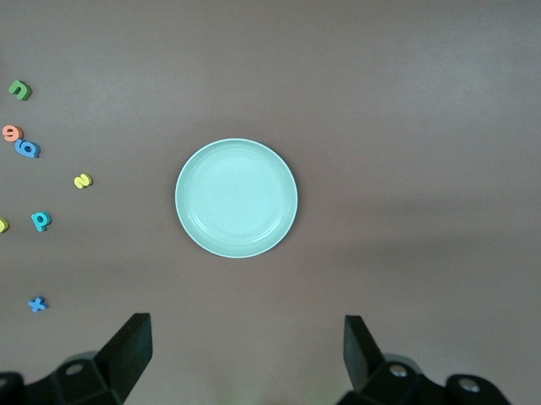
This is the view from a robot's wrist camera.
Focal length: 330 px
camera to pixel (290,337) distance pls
24.3 inches
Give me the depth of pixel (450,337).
24.3 inches
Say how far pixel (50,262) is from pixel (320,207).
19.4 inches
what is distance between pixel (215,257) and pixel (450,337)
18.4 inches
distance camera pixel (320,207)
22.1 inches
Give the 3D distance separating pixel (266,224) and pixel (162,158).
8.1 inches
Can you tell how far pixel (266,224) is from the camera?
22.1 inches
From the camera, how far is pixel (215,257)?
22.9 inches
